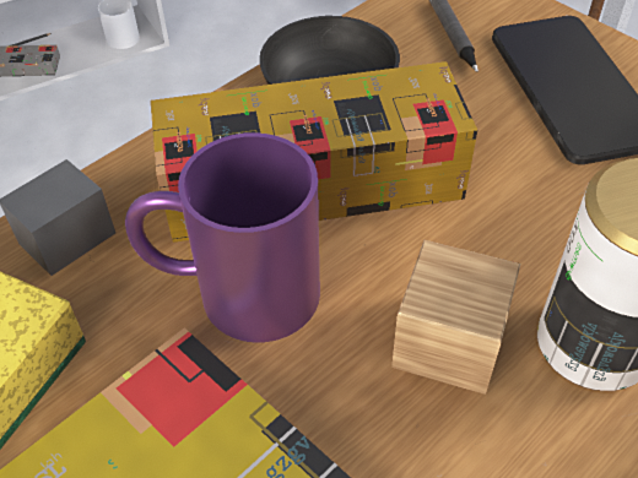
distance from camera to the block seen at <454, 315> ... 16.3 inches
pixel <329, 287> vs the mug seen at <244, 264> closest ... the mug seen at <244, 264>
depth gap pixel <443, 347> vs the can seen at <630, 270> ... 2.3 inches
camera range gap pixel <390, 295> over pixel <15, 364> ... 2.9 inches
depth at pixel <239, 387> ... 17.2 inches
